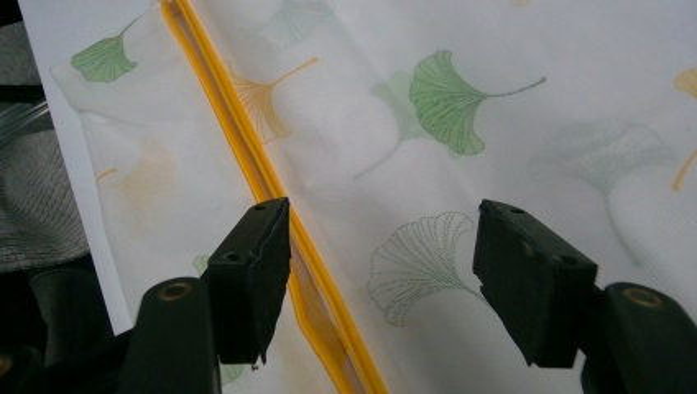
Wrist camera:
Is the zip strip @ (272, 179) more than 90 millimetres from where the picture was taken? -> Yep.
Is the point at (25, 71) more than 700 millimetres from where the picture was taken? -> Yep.
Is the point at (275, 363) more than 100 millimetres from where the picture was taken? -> Yep.
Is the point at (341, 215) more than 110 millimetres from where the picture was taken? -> Yep.
